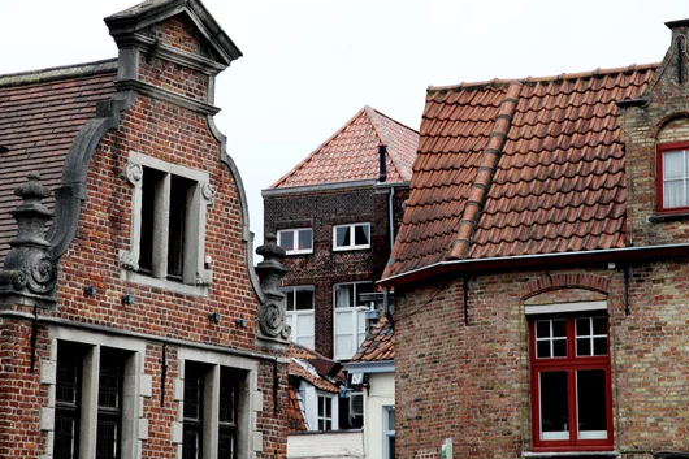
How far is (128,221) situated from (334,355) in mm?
26757

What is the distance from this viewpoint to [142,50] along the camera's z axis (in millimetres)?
23930

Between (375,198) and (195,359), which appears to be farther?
(375,198)

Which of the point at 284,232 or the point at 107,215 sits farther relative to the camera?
the point at 284,232

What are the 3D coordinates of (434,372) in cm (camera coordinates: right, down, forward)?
(140, 222, 2531)

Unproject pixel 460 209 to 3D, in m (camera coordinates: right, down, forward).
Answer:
(1.84, -0.31, 25.81)

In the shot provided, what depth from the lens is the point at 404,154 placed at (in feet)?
164

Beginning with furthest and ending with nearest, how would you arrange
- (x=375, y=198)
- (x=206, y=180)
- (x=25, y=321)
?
(x=375, y=198) > (x=206, y=180) > (x=25, y=321)

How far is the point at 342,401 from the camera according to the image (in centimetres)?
3856

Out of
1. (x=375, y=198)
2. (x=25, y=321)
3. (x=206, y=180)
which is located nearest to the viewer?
(x=25, y=321)

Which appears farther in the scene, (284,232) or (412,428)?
(284,232)

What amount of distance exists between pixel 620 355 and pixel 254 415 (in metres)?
5.71

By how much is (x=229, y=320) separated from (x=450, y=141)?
16.6 feet

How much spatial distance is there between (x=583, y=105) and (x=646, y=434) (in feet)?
18.9

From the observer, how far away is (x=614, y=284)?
24.0 meters

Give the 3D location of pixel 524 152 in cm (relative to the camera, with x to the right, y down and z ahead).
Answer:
(289, -123, 2609)

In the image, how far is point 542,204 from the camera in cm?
2518

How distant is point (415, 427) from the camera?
1009 inches

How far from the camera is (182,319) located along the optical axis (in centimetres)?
2394

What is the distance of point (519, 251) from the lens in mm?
24558

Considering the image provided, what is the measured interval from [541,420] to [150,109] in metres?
7.43

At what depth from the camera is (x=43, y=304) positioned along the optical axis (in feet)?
70.1

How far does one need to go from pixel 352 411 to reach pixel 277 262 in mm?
12950
